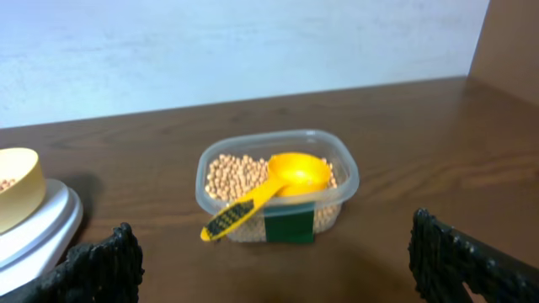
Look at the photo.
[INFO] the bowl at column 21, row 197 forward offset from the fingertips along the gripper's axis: 15 centimetres
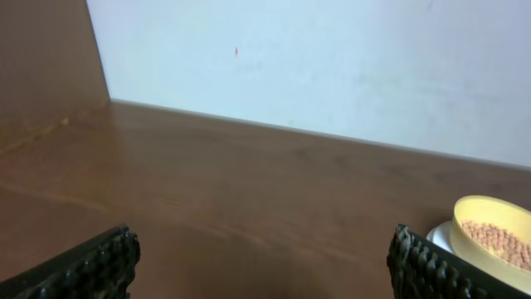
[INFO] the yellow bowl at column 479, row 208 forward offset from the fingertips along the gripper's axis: 22 centimetres
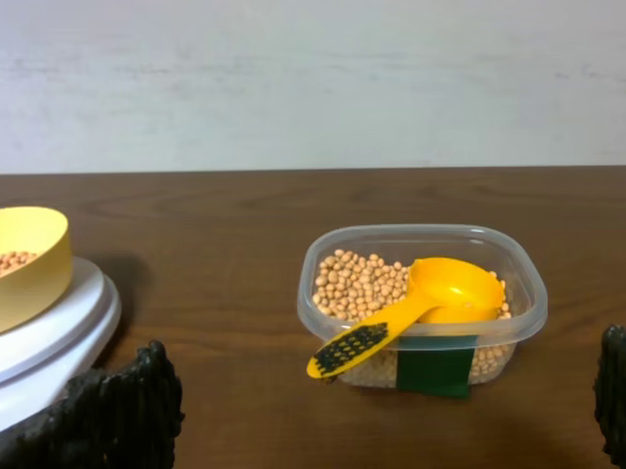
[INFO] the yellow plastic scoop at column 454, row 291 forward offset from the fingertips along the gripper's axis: 16 centimetres
